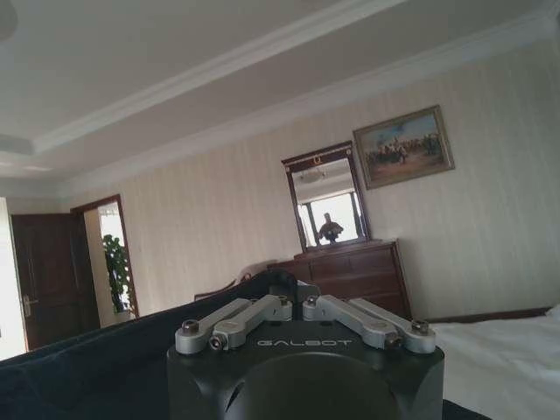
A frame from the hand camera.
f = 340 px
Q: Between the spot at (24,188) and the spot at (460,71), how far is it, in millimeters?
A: 5239 mm
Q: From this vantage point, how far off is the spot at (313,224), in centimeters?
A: 350.5 cm
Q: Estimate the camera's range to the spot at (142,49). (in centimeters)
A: 247.3 cm
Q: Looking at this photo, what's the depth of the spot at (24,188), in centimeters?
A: 444.2 cm
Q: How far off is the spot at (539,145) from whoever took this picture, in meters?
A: 2.826 m
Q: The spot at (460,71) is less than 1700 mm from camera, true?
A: No
